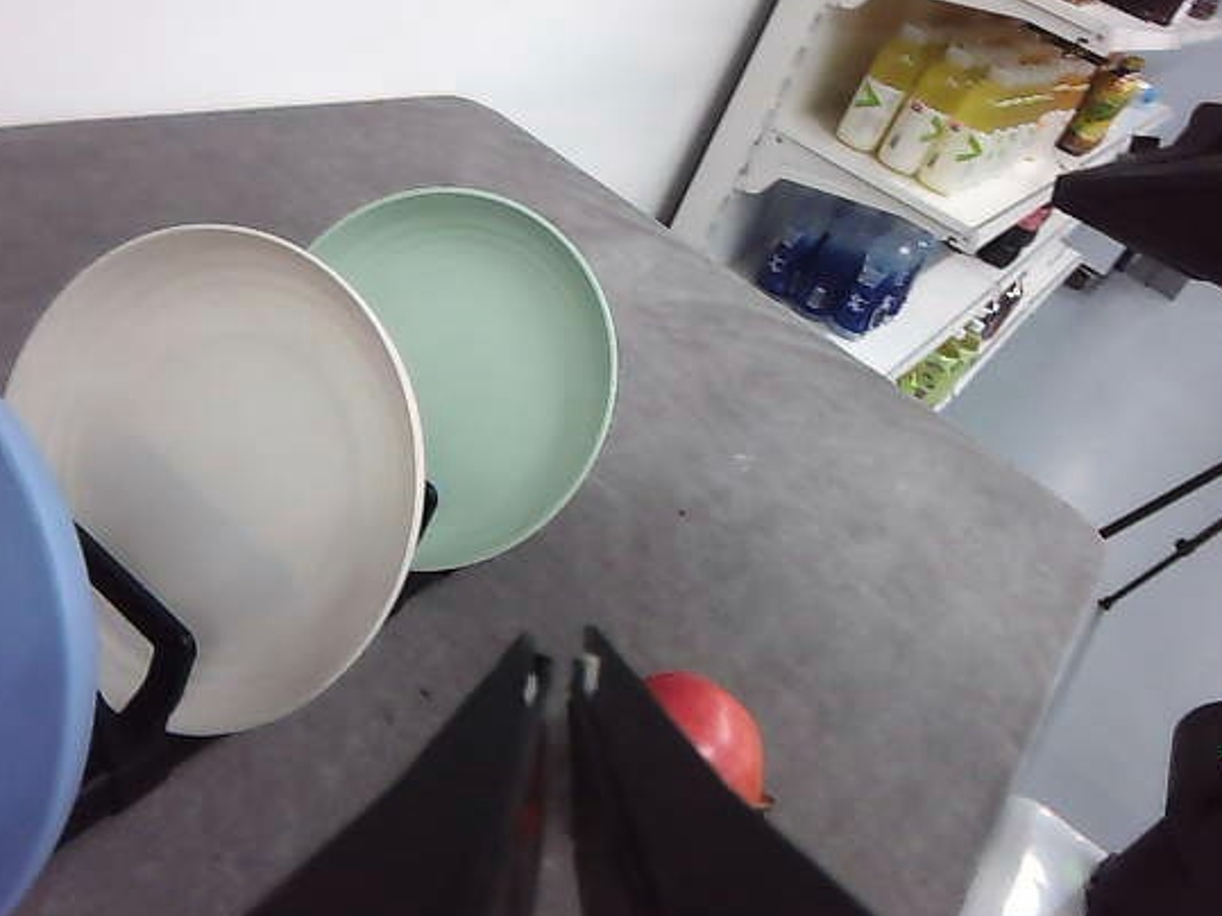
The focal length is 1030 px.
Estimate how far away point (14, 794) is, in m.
0.292
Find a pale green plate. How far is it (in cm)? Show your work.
Location: (490, 304)
Edge pixels: (431, 188), (540, 527)
Apparent size = √((540 - 431)² + (527 - 188)²) = 356 px
Actual size ≈ 19.6 cm
Depth = focal length × actual size / apparent size = 1030 × 19.6 / 356 = 56.7 cm
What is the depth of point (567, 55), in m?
1.300
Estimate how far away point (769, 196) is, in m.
1.897
